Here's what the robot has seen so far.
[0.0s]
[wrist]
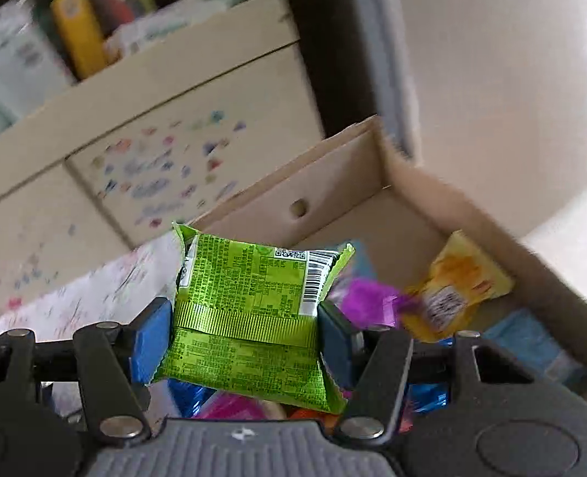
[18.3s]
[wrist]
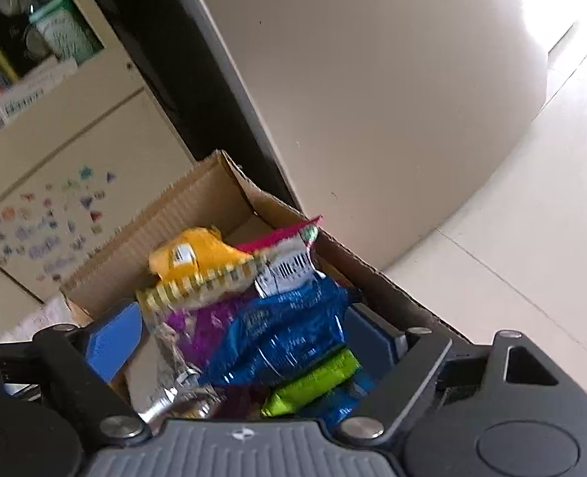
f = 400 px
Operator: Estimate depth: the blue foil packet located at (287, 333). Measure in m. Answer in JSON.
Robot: {"value_m": 0.207}
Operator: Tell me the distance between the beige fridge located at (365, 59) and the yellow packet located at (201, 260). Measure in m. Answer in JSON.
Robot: {"value_m": 0.269}
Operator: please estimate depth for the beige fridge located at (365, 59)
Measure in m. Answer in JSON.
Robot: {"value_m": 0.384}
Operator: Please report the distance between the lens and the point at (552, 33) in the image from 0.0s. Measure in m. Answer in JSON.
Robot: {"value_m": 0.362}
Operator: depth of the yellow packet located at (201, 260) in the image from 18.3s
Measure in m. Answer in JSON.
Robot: {"value_m": 0.261}
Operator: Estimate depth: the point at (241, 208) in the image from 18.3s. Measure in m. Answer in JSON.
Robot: {"value_m": 0.386}
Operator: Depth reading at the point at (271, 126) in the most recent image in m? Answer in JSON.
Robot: {"value_m": 0.378}
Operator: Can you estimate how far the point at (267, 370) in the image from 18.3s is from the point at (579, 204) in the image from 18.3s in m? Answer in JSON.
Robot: {"value_m": 0.662}
